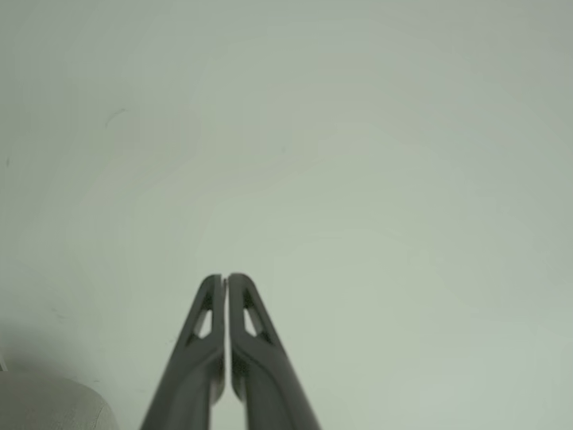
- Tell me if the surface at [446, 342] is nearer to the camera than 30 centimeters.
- no
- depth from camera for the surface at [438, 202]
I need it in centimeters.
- 67.7 centimeters
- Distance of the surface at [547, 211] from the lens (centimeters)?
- 71.0 centimeters
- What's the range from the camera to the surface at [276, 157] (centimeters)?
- 60.2 centimeters
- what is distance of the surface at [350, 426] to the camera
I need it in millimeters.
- 894 millimeters
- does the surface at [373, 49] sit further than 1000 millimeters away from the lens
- no
